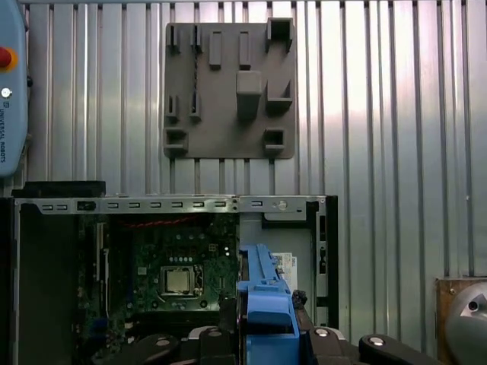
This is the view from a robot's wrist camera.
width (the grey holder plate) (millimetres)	202
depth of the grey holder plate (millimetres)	473
